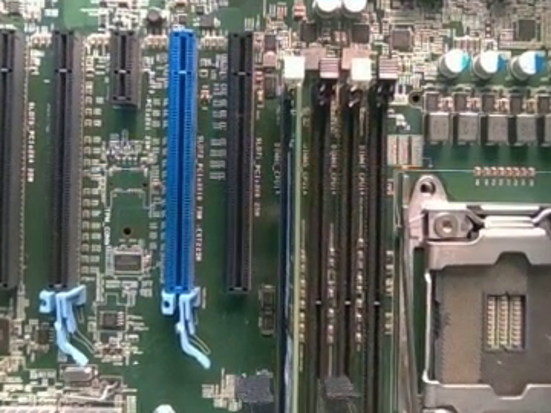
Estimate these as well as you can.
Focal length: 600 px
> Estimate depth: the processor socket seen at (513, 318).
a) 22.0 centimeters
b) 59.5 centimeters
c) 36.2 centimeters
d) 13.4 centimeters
a) 22.0 centimeters
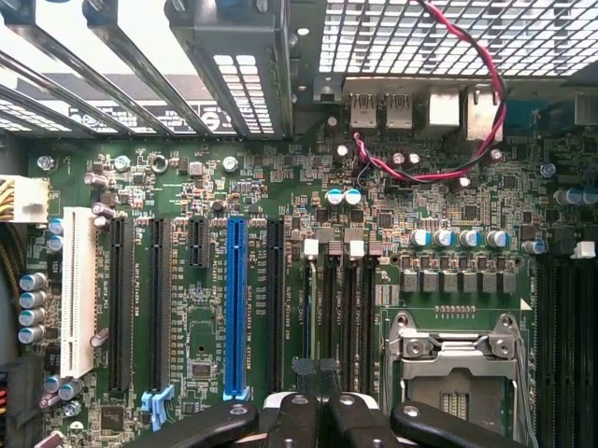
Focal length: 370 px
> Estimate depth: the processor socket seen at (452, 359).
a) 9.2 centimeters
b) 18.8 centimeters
b) 18.8 centimeters
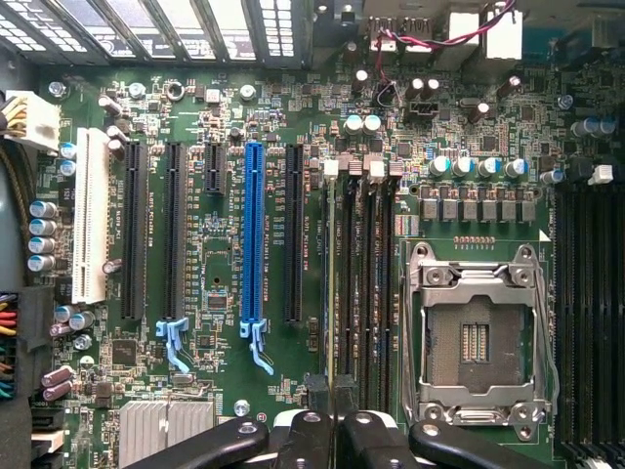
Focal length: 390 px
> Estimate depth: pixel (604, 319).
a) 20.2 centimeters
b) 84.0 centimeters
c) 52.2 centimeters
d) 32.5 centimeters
a) 20.2 centimeters
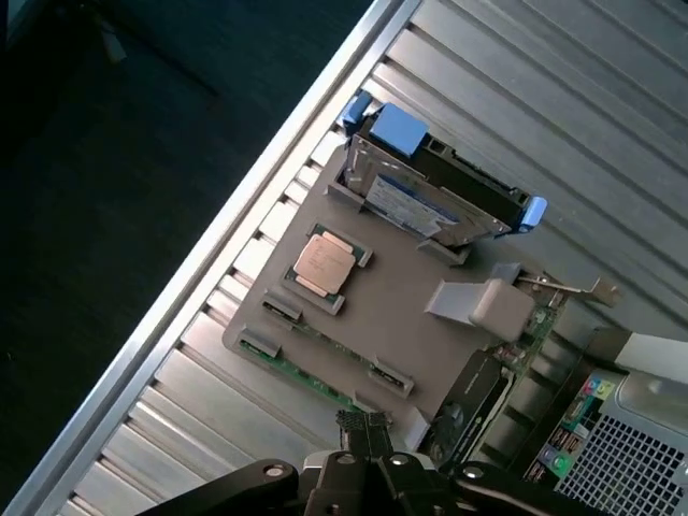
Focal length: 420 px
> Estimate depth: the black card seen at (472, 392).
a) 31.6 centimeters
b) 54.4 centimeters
a) 31.6 centimeters
